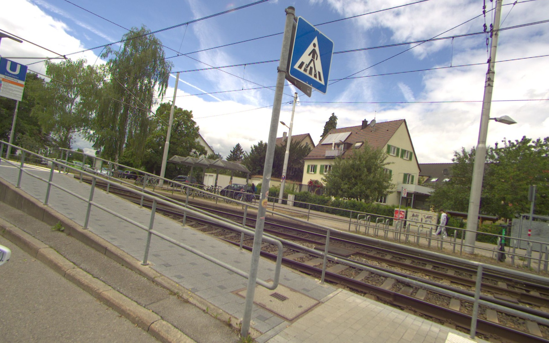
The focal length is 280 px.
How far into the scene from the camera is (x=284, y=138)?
56.2m

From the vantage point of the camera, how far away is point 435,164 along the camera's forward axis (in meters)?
51.5

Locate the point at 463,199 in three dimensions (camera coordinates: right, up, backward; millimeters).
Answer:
(16362, -1701, -24524)

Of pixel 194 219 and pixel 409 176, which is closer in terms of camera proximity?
pixel 194 219

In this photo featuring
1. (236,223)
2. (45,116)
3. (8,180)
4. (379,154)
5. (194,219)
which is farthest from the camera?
(45,116)

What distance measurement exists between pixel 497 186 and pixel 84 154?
27.9 metres

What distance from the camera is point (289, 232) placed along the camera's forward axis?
1150cm

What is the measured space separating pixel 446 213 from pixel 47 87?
44.6 metres

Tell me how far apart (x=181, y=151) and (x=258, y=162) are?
12.5 meters

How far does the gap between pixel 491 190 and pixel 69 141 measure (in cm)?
4311

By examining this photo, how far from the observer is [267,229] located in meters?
11.4

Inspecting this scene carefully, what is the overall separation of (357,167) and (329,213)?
5475mm

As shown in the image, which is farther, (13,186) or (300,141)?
(300,141)

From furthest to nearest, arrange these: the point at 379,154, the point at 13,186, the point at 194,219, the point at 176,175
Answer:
the point at 176,175
the point at 379,154
the point at 194,219
the point at 13,186

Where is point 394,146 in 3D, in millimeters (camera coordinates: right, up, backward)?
(14287, 3834, -33969)

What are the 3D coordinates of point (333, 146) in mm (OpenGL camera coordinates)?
(7673, 4246, -37719)

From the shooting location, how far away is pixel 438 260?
30.0 feet

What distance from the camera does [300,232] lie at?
11545 mm

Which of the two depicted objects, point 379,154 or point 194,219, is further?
point 379,154

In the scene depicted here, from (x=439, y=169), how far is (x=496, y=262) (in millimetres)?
45564

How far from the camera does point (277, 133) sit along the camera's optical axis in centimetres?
272

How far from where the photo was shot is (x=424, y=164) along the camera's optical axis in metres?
53.4

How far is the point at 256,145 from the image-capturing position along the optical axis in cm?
4439
